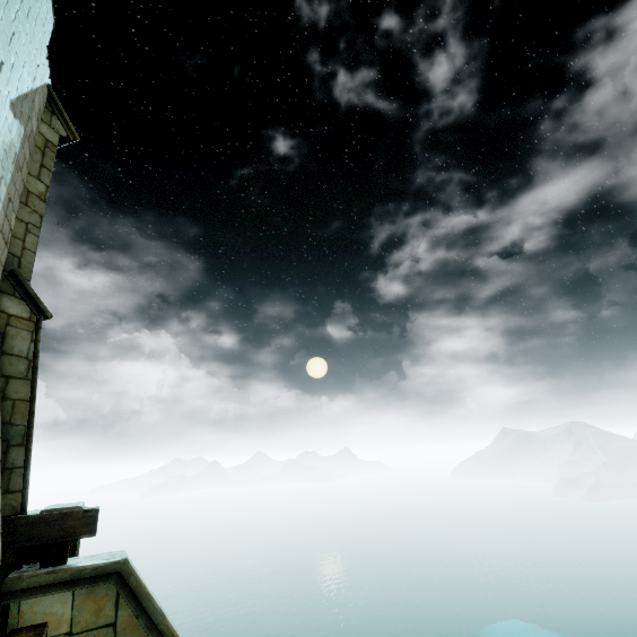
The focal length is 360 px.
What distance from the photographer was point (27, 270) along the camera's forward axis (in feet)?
21.3

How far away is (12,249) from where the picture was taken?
6.31 meters

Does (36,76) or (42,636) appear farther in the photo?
(36,76)

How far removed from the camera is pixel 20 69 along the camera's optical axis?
587 cm

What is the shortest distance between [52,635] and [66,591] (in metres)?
0.56

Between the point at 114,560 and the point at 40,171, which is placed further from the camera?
the point at 40,171

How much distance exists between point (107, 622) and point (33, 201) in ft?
24.7

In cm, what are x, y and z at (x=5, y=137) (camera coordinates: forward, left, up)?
(549, 483, 276)

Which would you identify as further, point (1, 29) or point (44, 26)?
point (44, 26)

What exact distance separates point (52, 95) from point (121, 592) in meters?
9.76

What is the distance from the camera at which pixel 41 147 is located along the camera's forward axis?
7293mm

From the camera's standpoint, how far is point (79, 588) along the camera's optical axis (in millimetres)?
5417

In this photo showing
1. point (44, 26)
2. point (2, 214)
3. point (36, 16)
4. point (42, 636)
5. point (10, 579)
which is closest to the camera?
point (42, 636)

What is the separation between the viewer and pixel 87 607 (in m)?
5.41

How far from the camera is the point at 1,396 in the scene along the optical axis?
5691mm

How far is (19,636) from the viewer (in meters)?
4.70

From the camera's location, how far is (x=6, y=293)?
238 inches

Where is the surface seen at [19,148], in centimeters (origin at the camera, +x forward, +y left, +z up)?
(626, 524, 295)

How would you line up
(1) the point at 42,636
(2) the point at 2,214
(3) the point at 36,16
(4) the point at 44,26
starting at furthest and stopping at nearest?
(4) the point at 44,26
(3) the point at 36,16
(2) the point at 2,214
(1) the point at 42,636

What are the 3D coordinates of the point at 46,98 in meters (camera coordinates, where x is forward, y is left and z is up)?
(7.63, 5.77, 4.62)

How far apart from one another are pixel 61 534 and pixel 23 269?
15.2ft

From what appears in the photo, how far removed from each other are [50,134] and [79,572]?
8.34 meters

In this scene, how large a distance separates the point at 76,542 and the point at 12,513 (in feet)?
5.96
